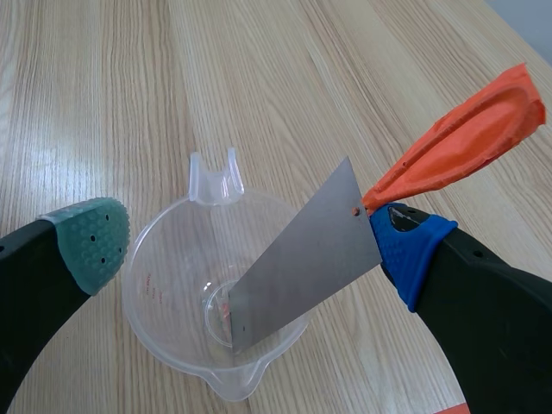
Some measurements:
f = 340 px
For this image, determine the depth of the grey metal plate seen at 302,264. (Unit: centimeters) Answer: ~13.6 cm
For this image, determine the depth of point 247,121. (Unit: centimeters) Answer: ~32.5 cm
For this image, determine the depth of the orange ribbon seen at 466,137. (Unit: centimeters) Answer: ~8.9 cm
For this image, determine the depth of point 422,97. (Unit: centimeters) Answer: ~34.8 cm
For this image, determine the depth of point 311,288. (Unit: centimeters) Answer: ~13.2 cm
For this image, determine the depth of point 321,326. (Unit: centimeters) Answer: ~23.4 cm
